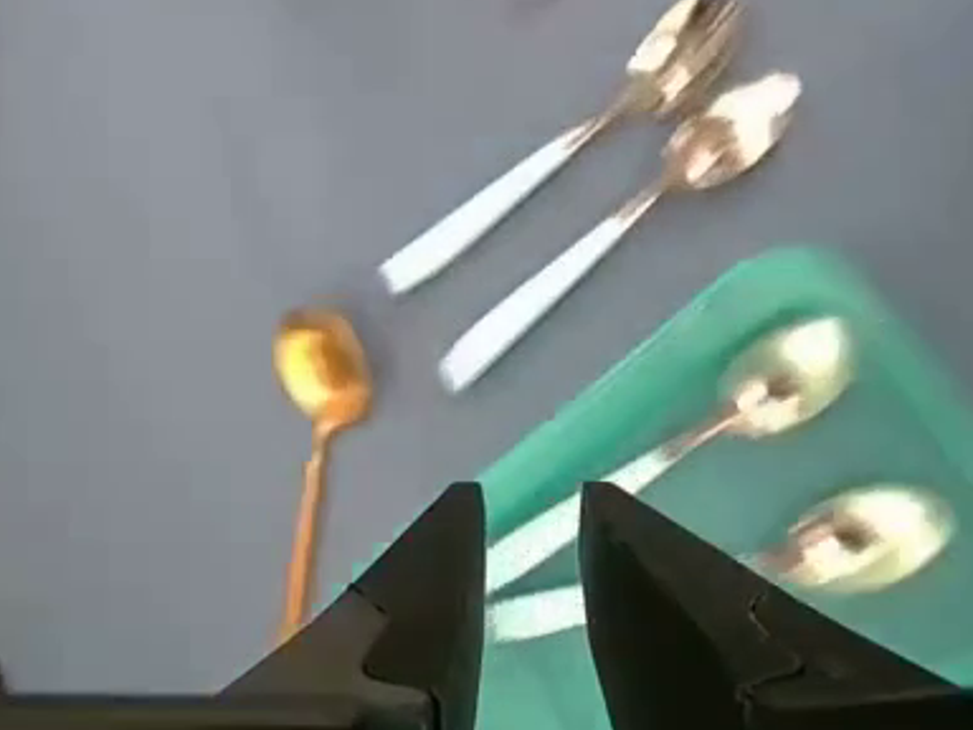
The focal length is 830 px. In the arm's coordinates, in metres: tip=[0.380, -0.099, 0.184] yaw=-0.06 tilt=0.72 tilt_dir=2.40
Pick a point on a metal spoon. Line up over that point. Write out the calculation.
Metal spoon: at (685, 51)
Where the gripper would land: (824, 475)
Offset right in the image ≈ -0.035 m
Offset up in the image ≈ 0.138 m
Image right, in the arm's axes = (cos(yaw), sin(yaw)) = (cos(-0.06), sin(-0.06)) = (0.998, -0.060)
Image up, in the arm's axes = (-sin(yaw), cos(yaw)) = (0.060, 0.998)
Move = offset right · image right + offset up · image up = -0.035 · (0.998, -0.060) + 0.138 · (0.060, 0.998) = (-0.027, 0.140) m
Goal = tip + move = (0.380, -0.099) + (-0.027, 0.140) = (0.353, 0.041) m
Length of the move = √((-0.027)² + 0.140²) = 0.143 m
Lined up before moving (within 0.02 m)? 0.143 ≥ 0.02, so no
